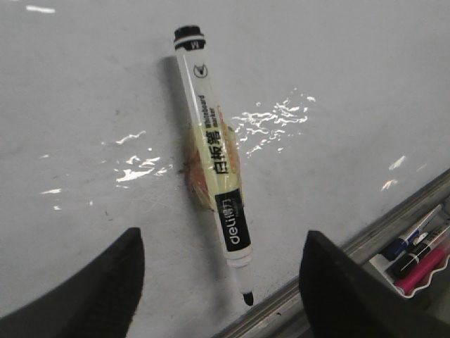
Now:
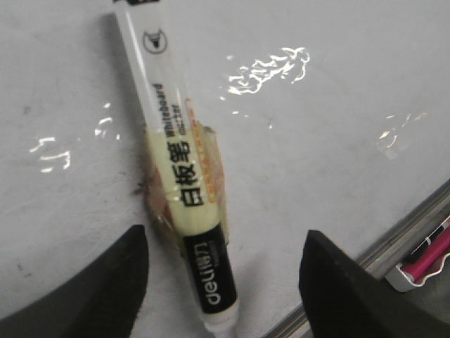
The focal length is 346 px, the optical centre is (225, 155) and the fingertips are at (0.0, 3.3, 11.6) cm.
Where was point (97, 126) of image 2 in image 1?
[157, 125]
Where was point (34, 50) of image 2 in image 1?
[123, 77]
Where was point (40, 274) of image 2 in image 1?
[118, 220]
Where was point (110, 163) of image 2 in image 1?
[164, 150]
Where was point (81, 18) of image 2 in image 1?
[151, 59]
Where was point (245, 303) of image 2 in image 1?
[256, 265]
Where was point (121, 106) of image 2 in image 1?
[173, 114]
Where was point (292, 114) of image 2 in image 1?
[289, 130]
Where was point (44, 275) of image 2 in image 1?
[120, 221]
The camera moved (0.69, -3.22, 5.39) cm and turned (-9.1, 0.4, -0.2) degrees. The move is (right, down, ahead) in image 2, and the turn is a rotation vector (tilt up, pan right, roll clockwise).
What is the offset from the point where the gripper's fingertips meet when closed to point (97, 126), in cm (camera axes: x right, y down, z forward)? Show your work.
In image 1: (157, 125)
Lens distortion: small
Without the rotation = (157, 125) rotated by (9.1, -0.4, 0.2) degrees = (153, 68)
Parallax in y = 68 - 126 = -58 px
Pixels from centre = 68 - 155 = -87 px
Depth = (focal length * move down - pixels from centre * move ahead) / parallax = (346 * (-3.22) - (-87) * 5.39) / (-58) = (-1114.12 - (-468.93)) / (-58) = -645.19 / (-58) = 11.1 cm
Right of the camera = (x - centre x) * depth / focal length = (97 - 225) * 11.1 / 346 = -4.1 cm
Down from the camera = (y - centre y) * depth / focal length = (126 - 155) * 11.1 / 346 = -0.9 cm
Offset = (right, down, depth) - fingertips = (-4.1, -0.9, 11.1) - (0.0, 3.3, 11.6) = (-4.1, -4.2, -0.5) cm
Would closing now pinch that exact spot? no
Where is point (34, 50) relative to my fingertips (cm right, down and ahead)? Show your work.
In image 1: (123, 77)
Lens distortion: small
Without the rotation = (123, 77) rotated by (9.1, -0.4, 0.2) degrees = (115, 16)
Parallax in x = 115 - 34 = 81 px
Pixels from centre = 115 - 225 = -110 px
Depth = (focal length * move right - pixels from centre * move ahead) / parallax = (346 * 0.69 - (-110) * 5.39) / 81 = (238.74 - (-592.9)) / 81 = 831.64 / 81 = 10.3 cm
Right of the camera = (x - centre x) * depth / focal length = (34 - 225) * 10.3 / 346 = -5.7 cm
Down from the camera = (y - centre y) * depth / focal length = (50 - 155) * 10.3 / 346 = -3.1 cm
Offset = (right, down, depth) - fingertips = (-5.7, -3.1, 10.3) - (0.0, 3.3, 11.6) = (-5.7, -6.4, -1.3) cm
Would closing now pinch that exact spot? no
